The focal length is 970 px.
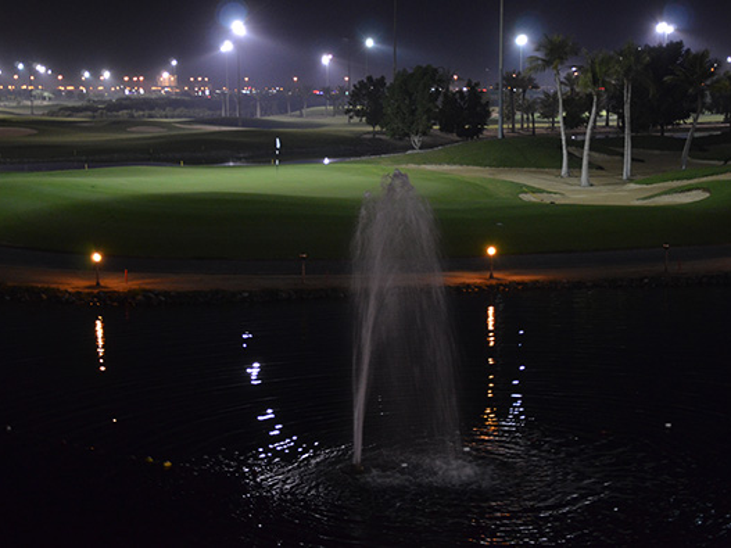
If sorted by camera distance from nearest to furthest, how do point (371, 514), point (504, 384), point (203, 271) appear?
point (371, 514)
point (504, 384)
point (203, 271)

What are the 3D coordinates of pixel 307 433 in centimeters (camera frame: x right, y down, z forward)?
(-105, 287, 1743)

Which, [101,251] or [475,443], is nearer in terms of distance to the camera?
[475,443]

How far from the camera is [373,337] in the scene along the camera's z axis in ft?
85.4

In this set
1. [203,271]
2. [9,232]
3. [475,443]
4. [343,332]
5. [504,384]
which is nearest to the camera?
[475,443]

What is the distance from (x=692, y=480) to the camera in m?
15.3

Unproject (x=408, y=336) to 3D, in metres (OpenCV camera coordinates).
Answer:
(1.14, 1.65, 25.67)

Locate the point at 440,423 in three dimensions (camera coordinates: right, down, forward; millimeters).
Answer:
(1397, 2795, 18105)

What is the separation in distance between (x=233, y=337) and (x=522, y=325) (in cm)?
756

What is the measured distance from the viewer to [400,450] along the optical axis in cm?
1688

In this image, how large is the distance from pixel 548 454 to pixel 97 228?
27892mm

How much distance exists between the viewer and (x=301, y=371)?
21224 millimetres

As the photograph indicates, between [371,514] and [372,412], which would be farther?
[372,412]

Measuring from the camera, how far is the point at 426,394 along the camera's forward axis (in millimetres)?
19885

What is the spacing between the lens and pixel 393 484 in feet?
50.3

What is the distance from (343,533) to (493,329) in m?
12.5

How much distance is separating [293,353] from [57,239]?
19438mm

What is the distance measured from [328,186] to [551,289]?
1286 inches

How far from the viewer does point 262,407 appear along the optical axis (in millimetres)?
18782

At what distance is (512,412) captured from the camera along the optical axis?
18.6 meters

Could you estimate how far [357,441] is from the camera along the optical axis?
1617 centimetres

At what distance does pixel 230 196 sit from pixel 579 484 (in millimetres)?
35739

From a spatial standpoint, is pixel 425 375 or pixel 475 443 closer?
pixel 475 443
